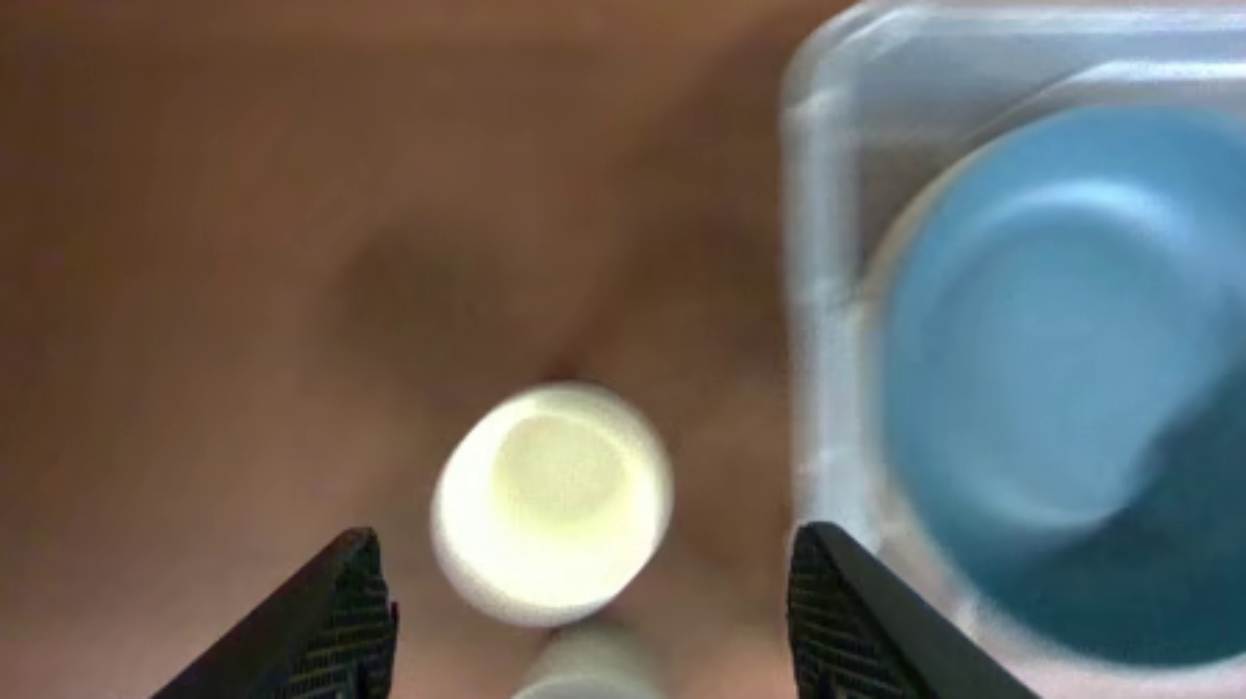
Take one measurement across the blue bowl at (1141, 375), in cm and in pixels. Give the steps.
True size ≈ 19.8 cm
Edge pixels: (1128, 661), (1151, 109)
Size in pixels = √((1151 − 1128)² + (661 − 109)²) = 552 px
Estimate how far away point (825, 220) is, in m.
0.275
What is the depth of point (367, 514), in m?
0.403
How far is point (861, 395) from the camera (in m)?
0.316
